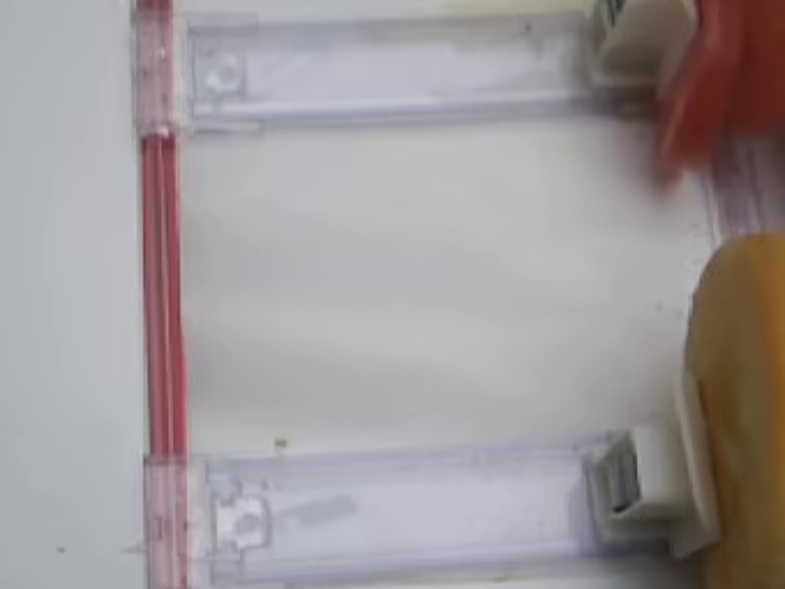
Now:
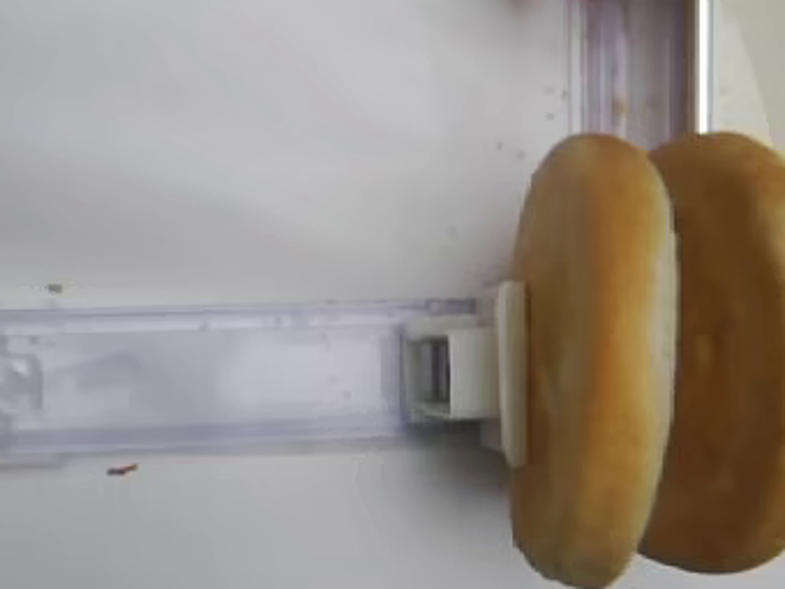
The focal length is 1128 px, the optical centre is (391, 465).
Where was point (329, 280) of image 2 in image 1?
[517, 424]
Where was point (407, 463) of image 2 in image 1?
[600, 587]
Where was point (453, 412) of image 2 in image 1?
[645, 498]
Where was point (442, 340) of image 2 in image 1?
[626, 443]
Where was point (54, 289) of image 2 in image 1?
[281, 444]
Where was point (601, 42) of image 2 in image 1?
[738, 220]
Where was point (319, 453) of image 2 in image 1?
[519, 578]
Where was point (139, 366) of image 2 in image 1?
[354, 503]
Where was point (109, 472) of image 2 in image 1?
out of view
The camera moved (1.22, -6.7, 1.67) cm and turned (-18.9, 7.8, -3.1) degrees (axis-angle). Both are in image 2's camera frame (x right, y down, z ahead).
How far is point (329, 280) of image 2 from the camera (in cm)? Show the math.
Same point in image 1: (517, 424)
Lens distortion: small
Without the rotation = (517, 424) rotated by (18.9, -7.8, 3.1) degrees = (378, 37)
Disparity in y = 37 - 280 = -243 px
Pixels from centre = 37 - 465 = -428 px
Depth = (focal length * move down - pixels from centre * move ahead) / disparity = (1128 * (-6.7) - (-428) * 1.67) / (-243) = (-7557.6 - (-714.76)) / (-243) = -6842.84 / (-243) = 28.2 cm
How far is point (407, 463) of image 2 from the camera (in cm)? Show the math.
Same point in image 1: (600, 587)
Lens distortion: small
Without the rotation = (600, 587) rotated by (18.9, -7.8, 3.1) degrees = (448, 218)
Disparity in y = 218 - 463 = -245 px
Pixels from centre = 218 - 465 = -247 px
Depth = (focal length * move down - pixels from centre * move ahead) / disparity = (1128 * (-6.7) - (-247) * 1.67) / (-245) = (-7557.6 - (-412.49)) / (-245) = -7145.11 / (-245) = 29.2 cm
